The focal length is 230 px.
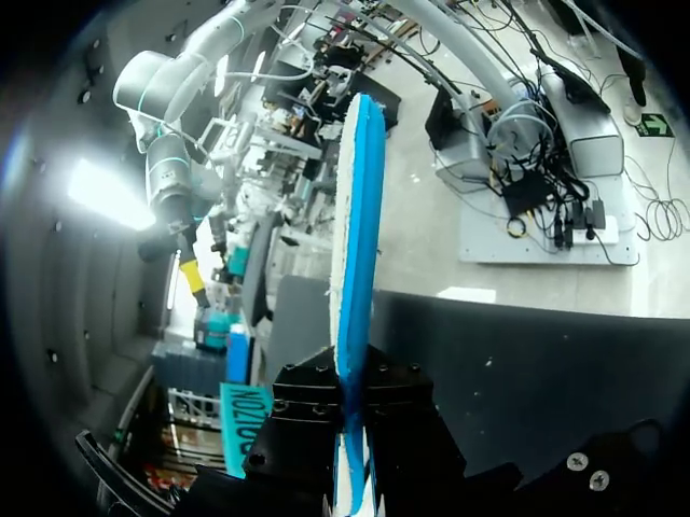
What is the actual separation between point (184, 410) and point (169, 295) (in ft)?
8.091

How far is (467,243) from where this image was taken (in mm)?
894

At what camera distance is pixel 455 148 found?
74.4cm

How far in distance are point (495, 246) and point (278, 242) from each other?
1145 millimetres

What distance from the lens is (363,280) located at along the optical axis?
0.075 meters

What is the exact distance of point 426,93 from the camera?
1488 mm

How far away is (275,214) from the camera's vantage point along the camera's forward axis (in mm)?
1325

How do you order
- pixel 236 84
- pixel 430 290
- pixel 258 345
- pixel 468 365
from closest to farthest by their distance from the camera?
pixel 468 365
pixel 430 290
pixel 258 345
pixel 236 84

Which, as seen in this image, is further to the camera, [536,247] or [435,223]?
[435,223]

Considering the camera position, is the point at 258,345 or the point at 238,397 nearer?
the point at 238,397

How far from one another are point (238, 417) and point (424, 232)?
1.225 meters

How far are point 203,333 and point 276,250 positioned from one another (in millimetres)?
1153

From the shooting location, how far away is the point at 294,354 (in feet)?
1.585

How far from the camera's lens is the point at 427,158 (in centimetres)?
134.9

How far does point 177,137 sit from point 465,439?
2.189 feet

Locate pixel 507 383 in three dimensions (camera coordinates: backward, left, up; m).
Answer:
(-0.124, -0.117, -0.089)

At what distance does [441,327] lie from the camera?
0.637ft

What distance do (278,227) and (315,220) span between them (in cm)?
154.4

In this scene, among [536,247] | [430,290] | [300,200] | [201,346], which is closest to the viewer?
[536,247]

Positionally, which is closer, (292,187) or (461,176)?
(461,176)

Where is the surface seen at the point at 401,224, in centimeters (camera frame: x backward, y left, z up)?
(-144.0, -32.3, 26.2)

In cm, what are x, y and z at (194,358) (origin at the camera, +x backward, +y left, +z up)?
(-150.1, 135.5, -80.4)

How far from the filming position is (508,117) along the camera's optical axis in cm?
46.2
